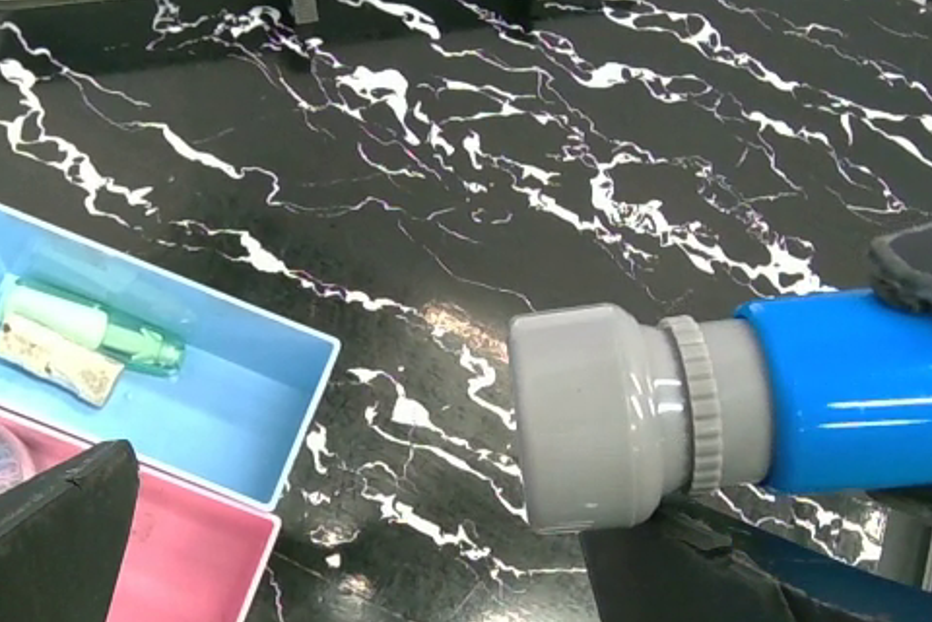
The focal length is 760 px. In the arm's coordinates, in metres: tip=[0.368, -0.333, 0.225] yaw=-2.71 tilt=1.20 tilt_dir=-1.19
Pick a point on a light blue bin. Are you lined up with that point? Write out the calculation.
Light blue bin: at (226, 374)
Where the gripper would land if lowered straight down: (294, 562)
Offset right in the picture ~ -0.036 m
Offset up in the picture ~ 0.086 m
Picture right, in the arm's axes = (cos(yaw), sin(yaw)) = (cos(-2.71), sin(-2.71)) = (-0.908, -0.418)
Picture up, in the arm's axes = (-sin(yaw), cos(yaw)) = (0.418, -0.908)
Move = offset right * picture right + offset up * picture up = -0.036 * (-0.908, -0.418) + 0.086 * (0.418, -0.908) = (0.069, -0.063) m
New position = tip + move = (0.368, -0.333) + (0.069, -0.063) = (0.437, -0.396) m
Length of the move = sqrt(0.069**2 + (-0.063)**2) = 0.093 m
Lined up (within 0.02 m)? 0.093 >= 0.02, so no
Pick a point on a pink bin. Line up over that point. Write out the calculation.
Pink bin: at (177, 578)
Where the gripper would land if lowered straight down: (294, 562)
Offset right in the picture ~ -0.051 m
Offset up in the picture ~ -0.008 m
Picture right, in the arm's axes = (cos(yaw), sin(yaw)) = (cos(-2.71), sin(-2.71)) = (-0.908, -0.418)
Picture up, in the arm's axes = (-sin(yaw), cos(yaw)) = (0.418, -0.908)
Move = offset right * picture right + offset up * picture up = -0.051 * (-0.908, -0.418) + (-0.008) * (0.418, -0.908) = (0.043, 0.029) m
New position = tip + move = (0.368, -0.333) + (0.043, 0.029) = (0.411, -0.304) m
Length of the move = sqrt(0.043**2 + 0.029**2) = 0.052 m
Lined up already (within 0.02 m)? 0.052 >= 0.02, so no
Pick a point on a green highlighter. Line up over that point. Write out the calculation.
Green highlighter: at (99, 333)
Where the gripper would land if lowered straight down: (294, 562)
Offset right in the picture ~ -0.093 m
Offset up in the picture ~ 0.097 m
Picture right, in the arm's axes = (cos(yaw), sin(yaw)) = (cos(-2.71), sin(-2.71)) = (-0.908, -0.418)
Picture up, in the arm's axes = (-sin(yaw), cos(yaw)) = (0.418, -0.908)
Move = offset right * picture right + offset up * picture up = -0.093 * (-0.908, -0.418) + 0.097 * (0.418, -0.908) = (0.125, -0.049) m
New position = tip + move = (0.368, -0.333) + (0.125, -0.049) = (0.493, -0.382) m
Length of the move = sqrt(0.125**2 + (-0.049)**2) = 0.134 m
Lined up already (within 0.02 m)? 0.134 >= 0.02, so no
